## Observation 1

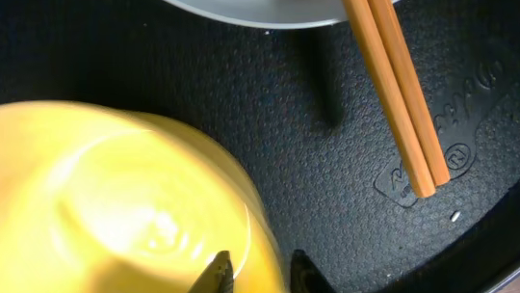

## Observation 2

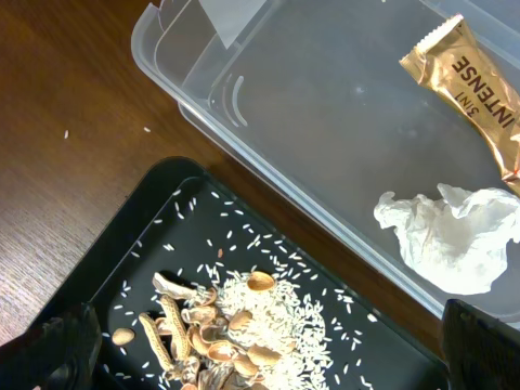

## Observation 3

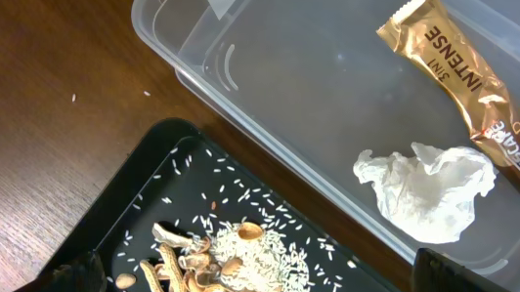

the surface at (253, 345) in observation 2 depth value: 25.9 centimetres
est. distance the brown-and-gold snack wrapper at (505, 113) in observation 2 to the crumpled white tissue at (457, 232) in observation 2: 8.9 centimetres
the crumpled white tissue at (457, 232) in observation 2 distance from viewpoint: 20.0 centimetres
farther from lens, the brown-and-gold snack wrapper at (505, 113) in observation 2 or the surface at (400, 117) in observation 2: The surface at (400, 117) in observation 2
